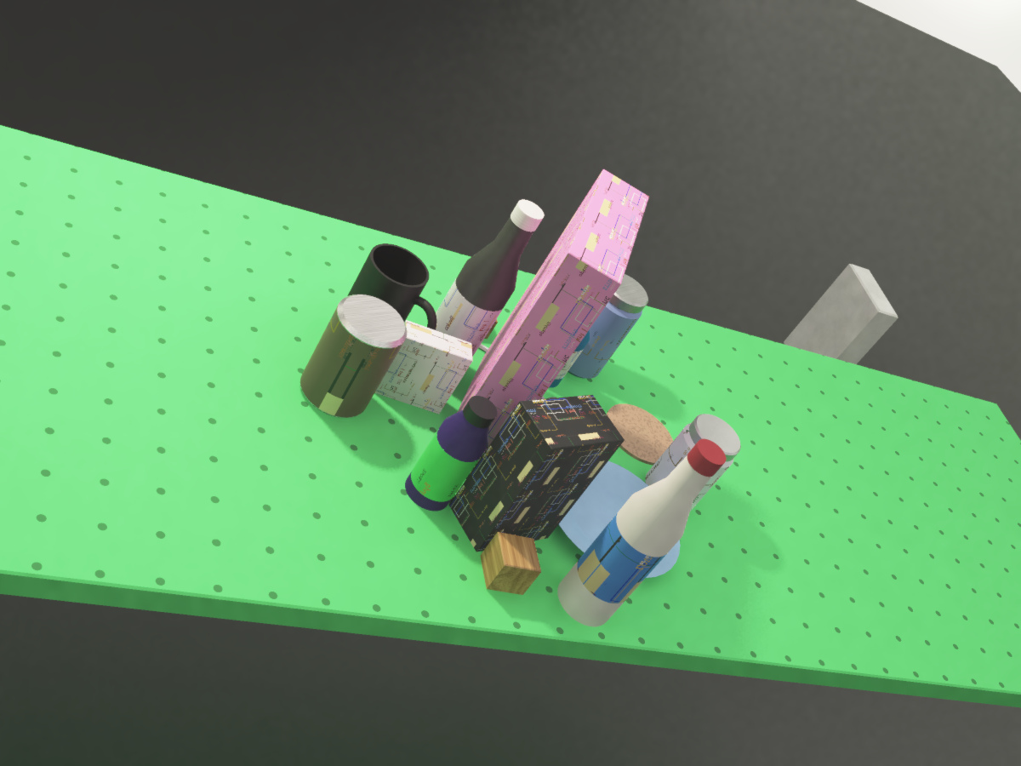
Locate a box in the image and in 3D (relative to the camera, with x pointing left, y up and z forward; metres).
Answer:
[535, 469], at (-0.023, -0.079, 1.095)

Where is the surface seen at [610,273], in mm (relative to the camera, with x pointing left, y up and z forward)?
(-91, 100, 1089)

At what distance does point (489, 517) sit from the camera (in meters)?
1.148

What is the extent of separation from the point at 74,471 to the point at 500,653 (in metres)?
1.036

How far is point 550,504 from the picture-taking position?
1169 mm

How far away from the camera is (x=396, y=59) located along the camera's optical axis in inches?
127.39

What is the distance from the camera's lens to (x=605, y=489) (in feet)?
4.351

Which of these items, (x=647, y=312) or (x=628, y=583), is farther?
(x=647, y=312)

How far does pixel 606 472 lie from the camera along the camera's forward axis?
52.62 inches

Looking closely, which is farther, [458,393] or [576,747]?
[576,747]

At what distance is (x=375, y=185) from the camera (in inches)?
107.58

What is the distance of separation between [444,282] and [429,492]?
0.388 m

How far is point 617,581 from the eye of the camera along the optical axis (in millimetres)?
1126

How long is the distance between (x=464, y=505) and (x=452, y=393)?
0.186 metres

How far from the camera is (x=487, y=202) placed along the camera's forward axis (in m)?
2.919

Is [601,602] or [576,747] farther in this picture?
[576,747]

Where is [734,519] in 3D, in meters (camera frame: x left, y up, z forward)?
(-0.265, -0.162, 1.410)

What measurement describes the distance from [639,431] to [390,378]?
34.4 cm
